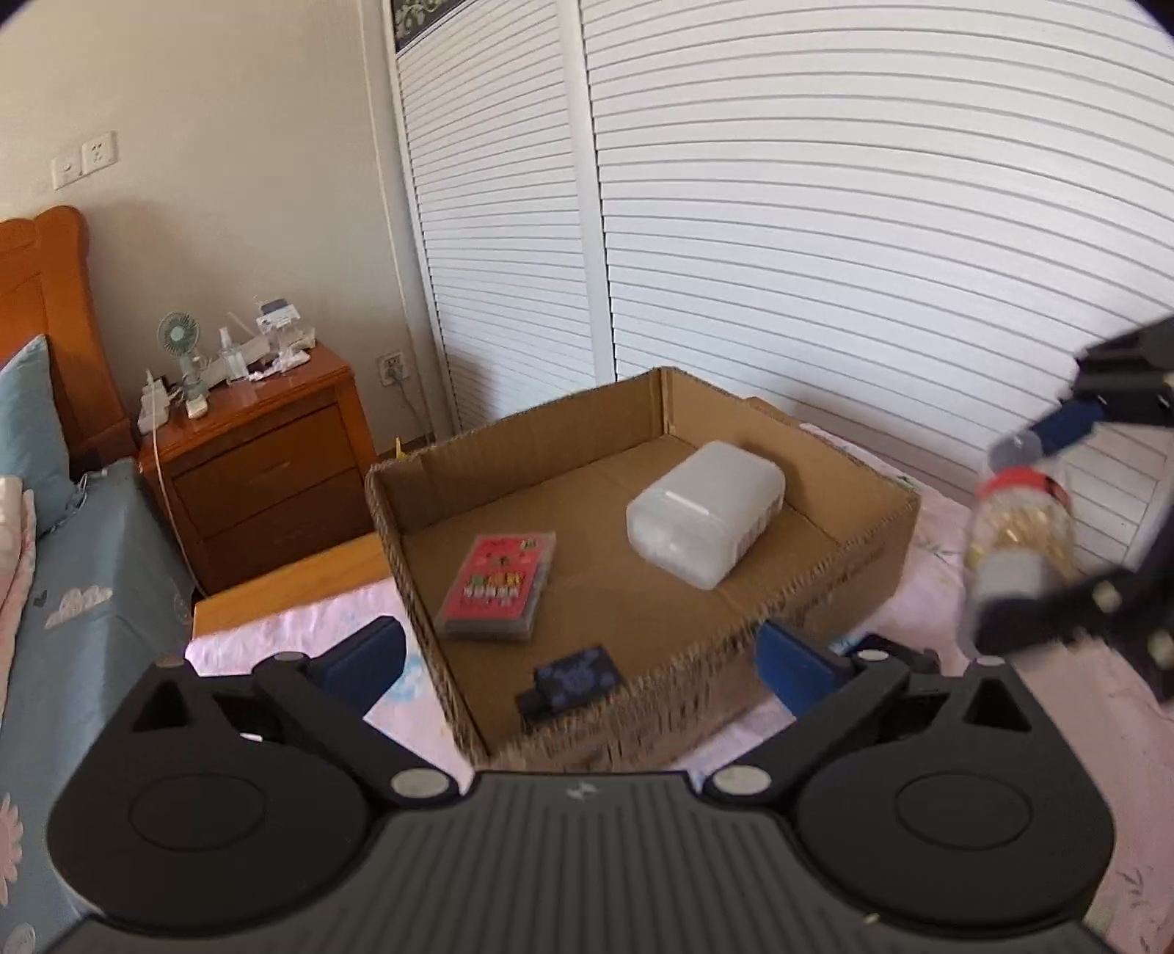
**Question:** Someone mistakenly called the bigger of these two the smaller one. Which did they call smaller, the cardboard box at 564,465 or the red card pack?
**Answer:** the cardboard box

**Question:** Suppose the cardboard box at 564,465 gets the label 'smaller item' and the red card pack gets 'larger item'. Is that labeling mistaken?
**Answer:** yes

